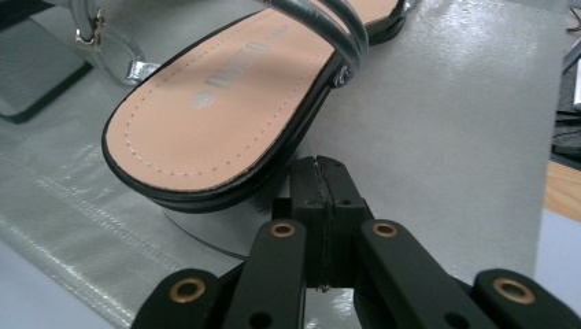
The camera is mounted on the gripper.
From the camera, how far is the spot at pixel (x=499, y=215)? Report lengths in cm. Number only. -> 11.7
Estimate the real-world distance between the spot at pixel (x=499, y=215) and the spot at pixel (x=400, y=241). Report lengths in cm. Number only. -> 7.8
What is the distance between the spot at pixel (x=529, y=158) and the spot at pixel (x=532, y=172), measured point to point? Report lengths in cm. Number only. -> 0.7
